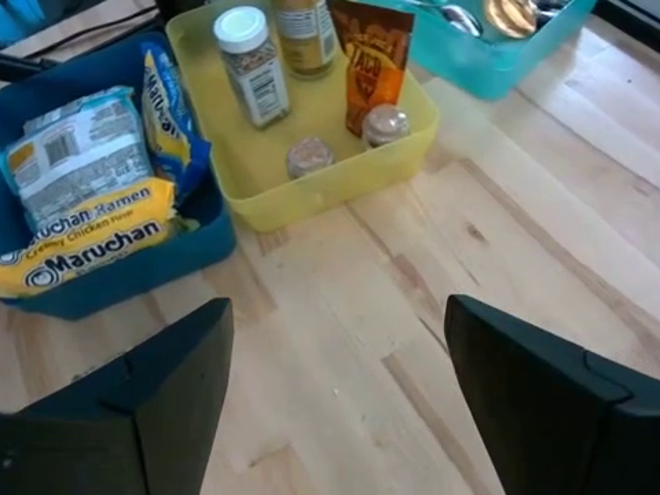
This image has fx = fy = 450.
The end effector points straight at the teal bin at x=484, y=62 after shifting fifteen centimetres to the right and seven centimetres up.
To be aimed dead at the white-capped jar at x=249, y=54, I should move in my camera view up.
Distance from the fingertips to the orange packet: thirty-one centimetres.
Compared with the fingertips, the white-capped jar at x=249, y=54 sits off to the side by six centimetres to the left.
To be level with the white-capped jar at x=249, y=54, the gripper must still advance thirty-one centimetres.
